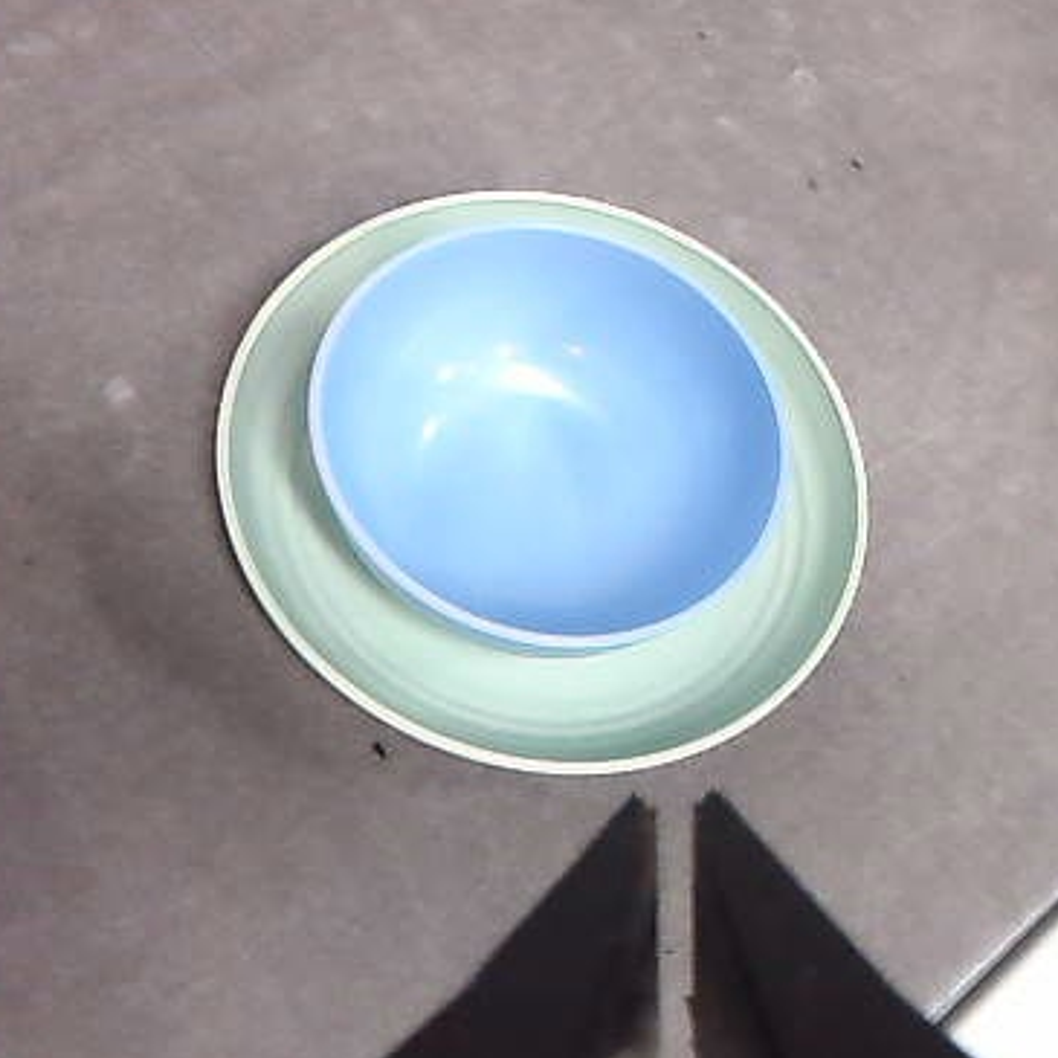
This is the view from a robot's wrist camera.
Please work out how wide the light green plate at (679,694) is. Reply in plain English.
I'd say 20.0 cm.
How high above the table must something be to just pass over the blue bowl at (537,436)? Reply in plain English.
Its top is 4.1 cm up.
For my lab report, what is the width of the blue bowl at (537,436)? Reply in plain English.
Somewhere near 13.7 cm.
